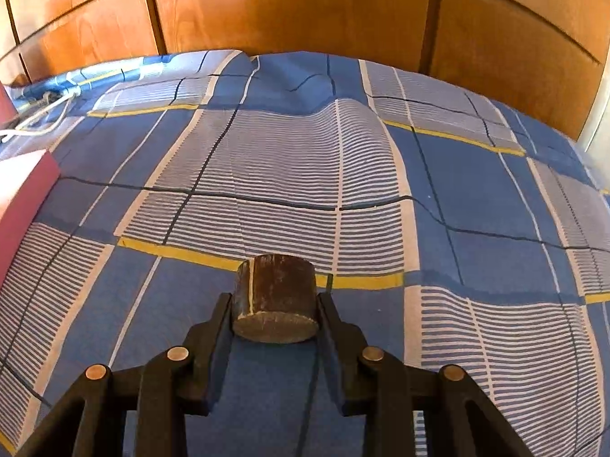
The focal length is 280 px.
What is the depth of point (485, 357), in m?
0.088
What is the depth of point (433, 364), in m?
0.092
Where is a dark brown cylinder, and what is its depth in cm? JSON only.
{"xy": [274, 300], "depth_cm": 9.6}
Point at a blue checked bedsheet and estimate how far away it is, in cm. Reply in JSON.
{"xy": [462, 228], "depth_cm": 14.6}
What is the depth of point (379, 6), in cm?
25.0
